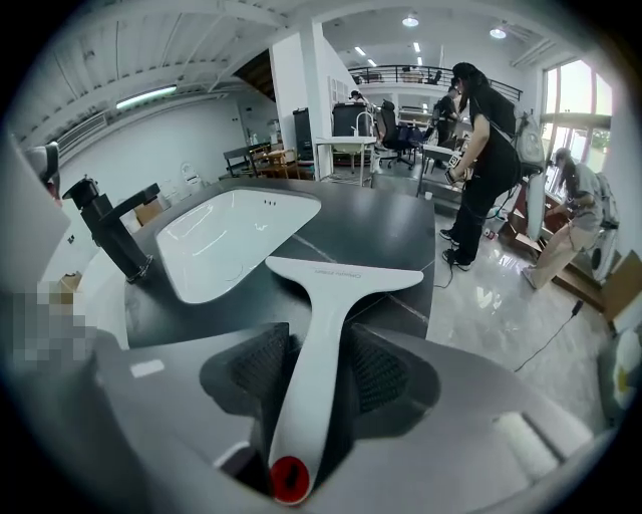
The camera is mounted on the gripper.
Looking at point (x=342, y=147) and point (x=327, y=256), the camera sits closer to point (x=327, y=256).
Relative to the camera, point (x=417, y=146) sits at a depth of one hundred ninety-seven centimetres.
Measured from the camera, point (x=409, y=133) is two hundred one centimetres away.
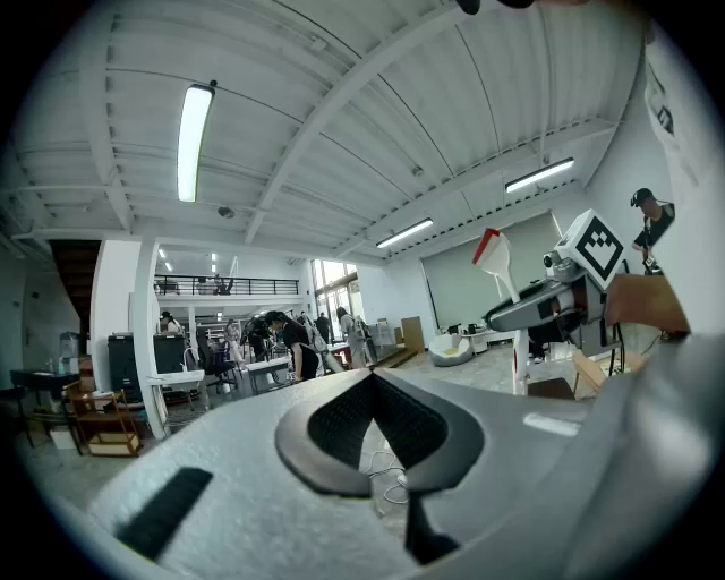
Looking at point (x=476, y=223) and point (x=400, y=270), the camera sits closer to point (x=476, y=223).
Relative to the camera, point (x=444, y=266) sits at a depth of four hundred forty-two centimetres.
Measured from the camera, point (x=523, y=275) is three hundred five centimetres away.
